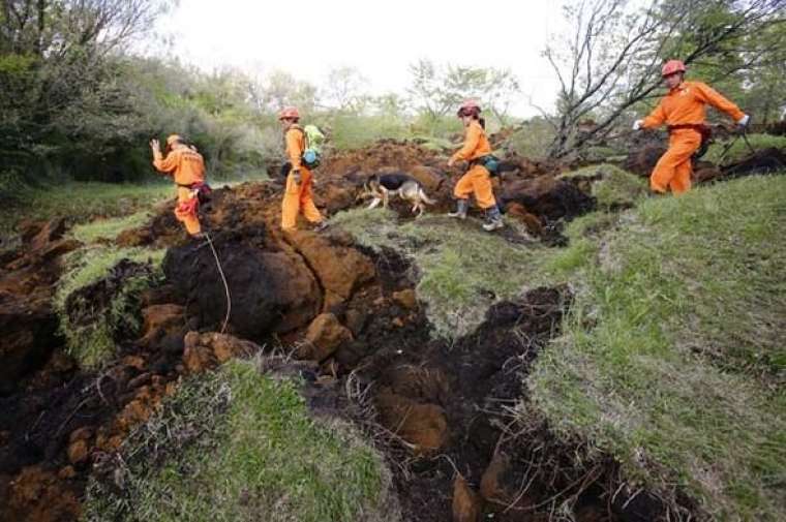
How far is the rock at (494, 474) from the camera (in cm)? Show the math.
Edge pixels: (495, 452), (493, 502)
Real size: about 26.7 cm
Size in pixels = sqrt((495 - 493)^2 + (502 - 452)^2) = 50 px
Focal length: about 490 px
Depth = focal length * real size / size in pixels = 490 * 26.7 / 50 = 261.7 cm
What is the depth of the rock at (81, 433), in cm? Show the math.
Edge pixels: (69, 436), (94, 431)
Real size: about 15.1 cm
Size in pixels = sqrt((94 - 69)^2 + (436 - 431)^2) = 25 px
Depth = focal length * real size / size in pixels = 490 * 15.1 / 25 = 296.0 cm
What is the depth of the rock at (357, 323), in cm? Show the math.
Edge pixels: (356, 309), (356, 335)
Real size: about 21.1 cm
Size in pixels = 335 - 309 = 26 px
Depth = focal length * real size / size in pixels = 490 * 21.1 / 26 = 397.7 cm
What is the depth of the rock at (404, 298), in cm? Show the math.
Edge pixels: (392, 298), (417, 298)
Real size: about 21.1 cm
Size in pixels = 417 - 392 = 25 px
Depth = focal length * real size / size in pixels = 490 * 21.1 / 25 = 413.6 cm
